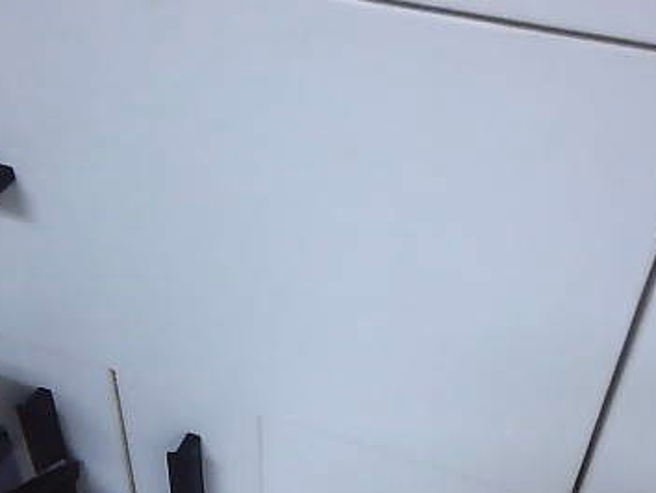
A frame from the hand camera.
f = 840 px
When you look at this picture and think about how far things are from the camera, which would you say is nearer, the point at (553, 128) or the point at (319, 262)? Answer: Comparing the point at (553, 128) and the point at (319, 262), the smaller distance from the camera belongs to the point at (553, 128).
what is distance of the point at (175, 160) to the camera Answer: Looking through the camera, the point at (175, 160) is about 11.2 inches away.
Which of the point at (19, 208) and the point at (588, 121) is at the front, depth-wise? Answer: Comparing how far the point at (19, 208) and the point at (588, 121) are from the camera, the nearer is the point at (588, 121).
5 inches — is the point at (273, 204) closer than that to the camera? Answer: no
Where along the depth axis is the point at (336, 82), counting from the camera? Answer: The camera sees the point at (336, 82) at a depth of 9.6 inches.
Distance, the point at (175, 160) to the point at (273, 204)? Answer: Measured point to point, the point at (175, 160) and the point at (273, 204) are 1.4 inches apart.
